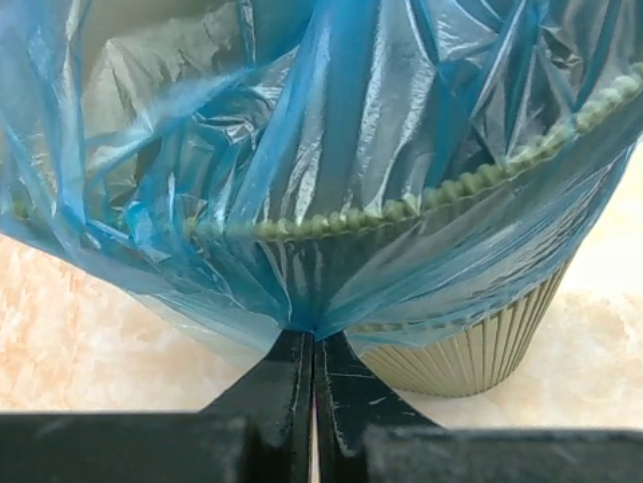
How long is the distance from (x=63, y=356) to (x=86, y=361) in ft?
0.090

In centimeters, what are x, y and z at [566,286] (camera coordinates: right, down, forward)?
(16.6, 3.1, 35.6)

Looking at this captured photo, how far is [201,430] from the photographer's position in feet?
0.109

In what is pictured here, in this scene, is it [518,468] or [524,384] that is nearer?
[518,468]

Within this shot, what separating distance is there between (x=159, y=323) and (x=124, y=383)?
0.057 metres

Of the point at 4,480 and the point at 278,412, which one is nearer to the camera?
the point at 4,480

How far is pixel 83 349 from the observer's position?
18.04 inches

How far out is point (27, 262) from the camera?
1.729 feet

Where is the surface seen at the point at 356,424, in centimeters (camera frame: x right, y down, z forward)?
(0.5, 2.6, 7.3)

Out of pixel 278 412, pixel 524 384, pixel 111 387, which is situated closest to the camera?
pixel 278 412

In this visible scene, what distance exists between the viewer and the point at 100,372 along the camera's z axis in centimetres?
44.2

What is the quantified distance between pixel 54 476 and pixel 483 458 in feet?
0.088

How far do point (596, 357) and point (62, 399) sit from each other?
422mm

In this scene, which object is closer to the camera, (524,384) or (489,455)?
(489,455)

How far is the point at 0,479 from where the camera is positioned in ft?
0.102

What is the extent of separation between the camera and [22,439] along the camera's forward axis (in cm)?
3.3

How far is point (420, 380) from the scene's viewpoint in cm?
30.6

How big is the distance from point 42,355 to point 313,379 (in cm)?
45.9

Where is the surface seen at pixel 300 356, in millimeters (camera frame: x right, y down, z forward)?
(-4, 24, 107)

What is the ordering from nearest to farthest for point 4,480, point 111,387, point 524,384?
point 4,480, point 524,384, point 111,387

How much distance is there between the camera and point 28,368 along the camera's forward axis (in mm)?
468

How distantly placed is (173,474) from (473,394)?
336 mm

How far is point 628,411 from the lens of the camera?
0.314 m
